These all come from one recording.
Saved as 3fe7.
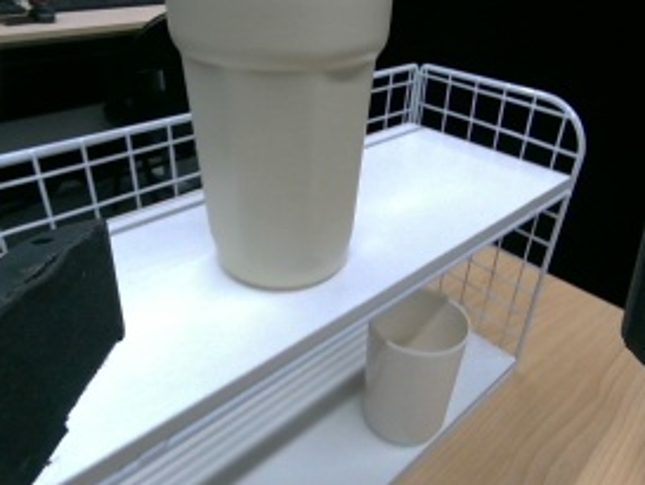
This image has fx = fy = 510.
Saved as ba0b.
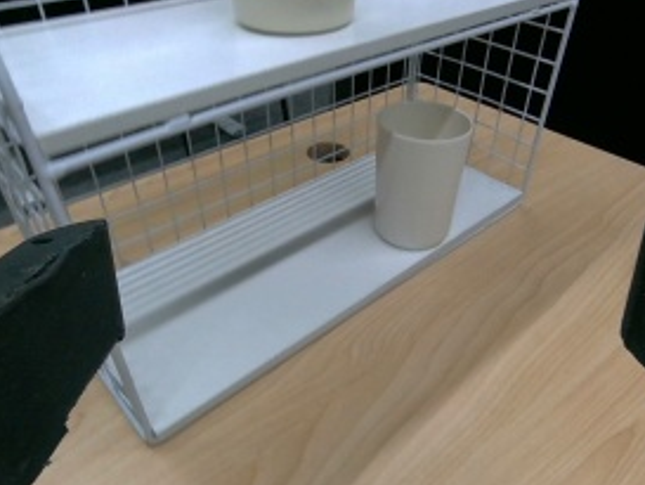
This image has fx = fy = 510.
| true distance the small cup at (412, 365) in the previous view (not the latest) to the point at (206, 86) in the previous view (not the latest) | 0.221 m |
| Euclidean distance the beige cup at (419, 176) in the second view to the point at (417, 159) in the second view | 0.014 m |
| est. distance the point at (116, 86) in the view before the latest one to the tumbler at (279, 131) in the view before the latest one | 2.115 m |
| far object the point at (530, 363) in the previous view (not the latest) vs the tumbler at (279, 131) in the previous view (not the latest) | The point at (530, 363) in the previous view (not the latest) |
